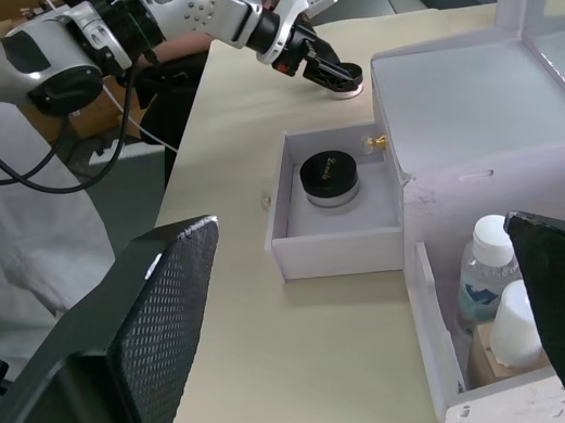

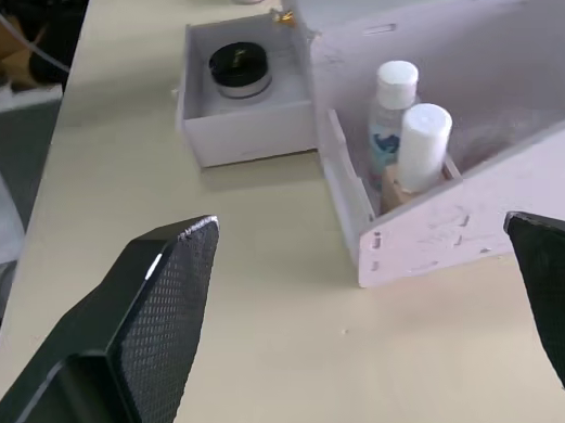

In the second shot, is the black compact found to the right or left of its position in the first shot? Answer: left
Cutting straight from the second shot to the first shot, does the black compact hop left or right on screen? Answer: right
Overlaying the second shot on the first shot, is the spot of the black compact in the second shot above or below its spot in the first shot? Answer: above
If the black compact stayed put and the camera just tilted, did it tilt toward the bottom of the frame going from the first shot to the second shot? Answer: yes
